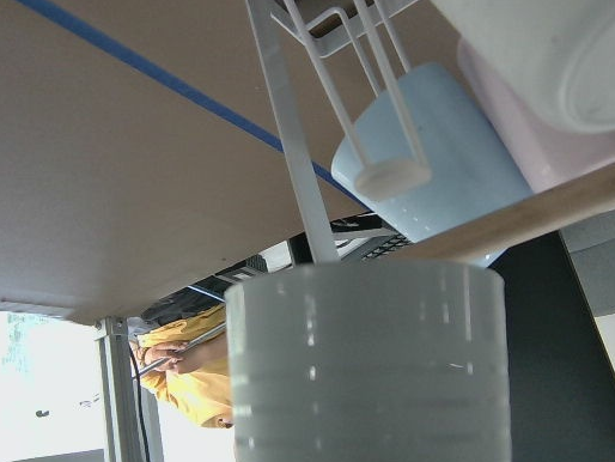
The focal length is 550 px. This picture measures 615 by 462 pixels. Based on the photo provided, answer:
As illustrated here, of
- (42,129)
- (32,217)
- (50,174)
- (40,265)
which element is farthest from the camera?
(40,265)

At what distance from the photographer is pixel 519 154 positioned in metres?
0.221

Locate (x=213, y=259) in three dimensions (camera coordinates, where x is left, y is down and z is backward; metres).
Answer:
(0.104, 0.031, -0.619)

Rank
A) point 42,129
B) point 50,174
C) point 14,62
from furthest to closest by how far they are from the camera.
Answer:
1. point 50,174
2. point 42,129
3. point 14,62

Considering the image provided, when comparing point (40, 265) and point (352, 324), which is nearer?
point (352, 324)

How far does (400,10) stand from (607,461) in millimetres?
434

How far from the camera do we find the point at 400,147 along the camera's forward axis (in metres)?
0.240

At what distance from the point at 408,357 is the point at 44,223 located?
0.428 m

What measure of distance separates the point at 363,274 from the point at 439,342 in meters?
0.020

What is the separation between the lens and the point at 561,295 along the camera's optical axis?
543 mm

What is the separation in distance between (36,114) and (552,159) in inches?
11.44

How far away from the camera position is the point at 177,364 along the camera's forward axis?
1631mm

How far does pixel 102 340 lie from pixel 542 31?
0.679 m

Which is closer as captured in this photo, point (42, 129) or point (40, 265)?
point (42, 129)

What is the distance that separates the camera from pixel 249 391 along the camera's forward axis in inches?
4.65

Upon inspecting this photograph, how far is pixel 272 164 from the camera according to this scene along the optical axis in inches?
17.91

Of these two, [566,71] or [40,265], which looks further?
[40,265]

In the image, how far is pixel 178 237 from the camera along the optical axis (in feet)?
1.788

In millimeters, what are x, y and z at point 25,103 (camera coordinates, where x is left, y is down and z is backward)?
(164, -74, -326)

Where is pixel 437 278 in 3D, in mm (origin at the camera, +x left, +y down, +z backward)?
(-26, 9, -109)

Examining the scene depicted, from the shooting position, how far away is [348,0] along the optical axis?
306 millimetres

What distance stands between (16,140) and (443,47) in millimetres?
282

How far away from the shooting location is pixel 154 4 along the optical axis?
281mm
